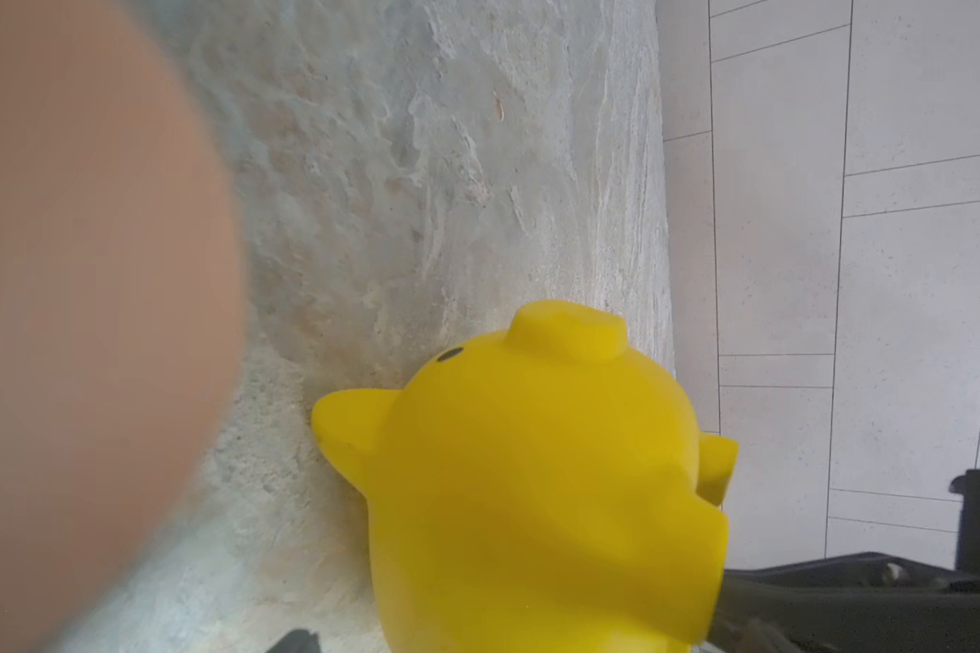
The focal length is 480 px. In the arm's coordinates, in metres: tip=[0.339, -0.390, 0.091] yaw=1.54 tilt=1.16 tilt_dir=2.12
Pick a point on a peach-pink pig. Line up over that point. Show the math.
Peach-pink pig: at (39, 336)
Spot straight below the gripper: (439, 619)
Gap right in the picture ≈ -0.053 m
Gap up in the picture ≈ 0.056 m
Picture right, in the arm's axes = (cos(yaw), sin(yaw)) = (cos(1.54), sin(1.54)) = (0.031, 1.000)
Picture up, in the arm's axes = (-sin(yaw), cos(yaw)) = (-1.000, 0.031)
Move = gap right × picture right + gap up × picture up = -0.053 × (0.031, 1.000) + 0.056 × (-1.000, 0.031) = (-0.058, -0.051) m
Target = tip + move = (0.339, -0.390) + (-0.058, -0.051) = (0.281, -0.441) m
Length of the move = √((-0.058)² + (-0.051)²) = 0.077 m
Lined up before the move (within 0.02 m)? 0.077 ≥ 0.02, so no
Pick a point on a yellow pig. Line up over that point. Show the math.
Yellow pig: at (537, 530)
Spot straight below the gripper: (439, 619)
Gap right in the picture ≈ 0.005 m
Gap up in the picture ≈ 0.019 m
Picture right, in the arm's axes = (cos(yaw), sin(yaw)) = (cos(1.54), sin(1.54)) = (0.031, 1.000)
Picture up, in the arm's axes = (-sin(yaw), cos(yaw)) = (-1.000, 0.031)
Move = gap right × picture right + gap up × picture up = 0.005 × (0.031, 1.000) + 0.019 × (-1.000, 0.031) = (-0.019, 0.006) m
Target = tip + move = (0.339, -0.390) + (-0.019, 0.006) = (0.320, -0.384) m
Length of the move = √((-0.019)² + 0.006²) = 0.01992 m
Lined up before the move (within 0.02 m)? 0.01992 < 0.02, so yes
